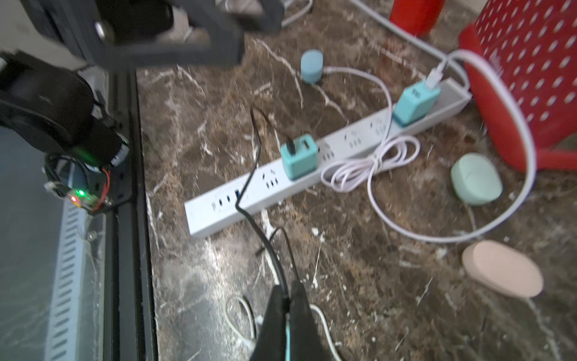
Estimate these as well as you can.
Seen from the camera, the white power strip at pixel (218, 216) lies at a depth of 0.26 meters.
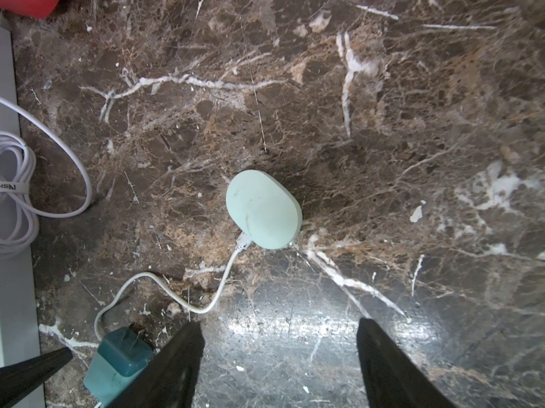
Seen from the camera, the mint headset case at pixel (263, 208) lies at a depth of 0.16 meters.
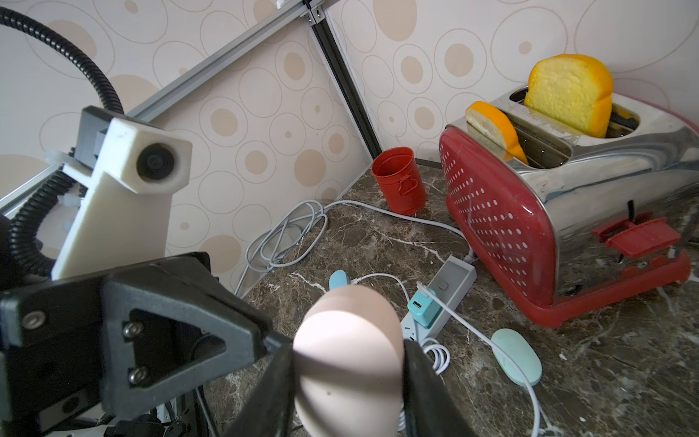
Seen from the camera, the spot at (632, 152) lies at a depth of 0.22 meters.
